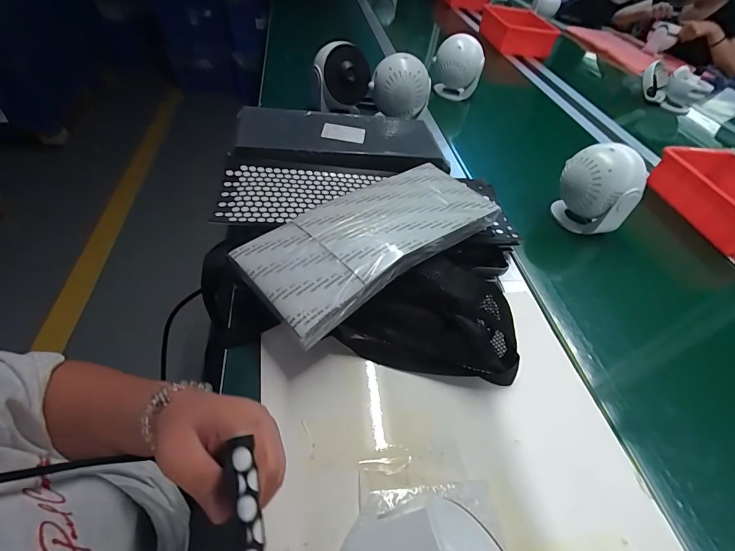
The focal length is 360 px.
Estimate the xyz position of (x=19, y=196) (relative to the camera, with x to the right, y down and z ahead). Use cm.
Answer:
(-142.0, -32.2, 147.5)

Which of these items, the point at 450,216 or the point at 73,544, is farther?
the point at 450,216

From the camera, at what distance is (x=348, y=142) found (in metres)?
0.584

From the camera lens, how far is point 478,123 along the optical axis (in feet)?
5.442

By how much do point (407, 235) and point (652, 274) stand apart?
1.869 feet

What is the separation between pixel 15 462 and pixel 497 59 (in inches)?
62.54

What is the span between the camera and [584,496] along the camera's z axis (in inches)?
12.53

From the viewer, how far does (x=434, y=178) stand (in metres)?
0.506

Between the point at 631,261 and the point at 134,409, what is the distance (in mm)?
804

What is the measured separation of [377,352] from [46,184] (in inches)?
71.97

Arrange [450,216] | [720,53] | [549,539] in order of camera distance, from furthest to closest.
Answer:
[720,53]
[450,216]
[549,539]

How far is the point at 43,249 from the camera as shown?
1552 millimetres

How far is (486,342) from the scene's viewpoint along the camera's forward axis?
0.367 m

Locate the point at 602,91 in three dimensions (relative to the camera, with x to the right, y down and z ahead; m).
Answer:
(1.055, -0.821, 1.598)

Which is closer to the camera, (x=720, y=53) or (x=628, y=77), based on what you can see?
(x=720, y=53)

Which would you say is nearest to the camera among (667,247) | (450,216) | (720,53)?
(450,216)

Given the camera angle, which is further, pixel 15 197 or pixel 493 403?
pixel 15 197

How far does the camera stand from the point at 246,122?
0.633 meters

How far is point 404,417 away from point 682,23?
1.907 meters

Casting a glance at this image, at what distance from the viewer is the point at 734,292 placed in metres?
0.625

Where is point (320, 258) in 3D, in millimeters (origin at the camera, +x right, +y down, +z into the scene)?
(-49, -18, 376)

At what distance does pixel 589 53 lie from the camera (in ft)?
4.821

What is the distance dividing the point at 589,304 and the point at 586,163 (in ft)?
1.078
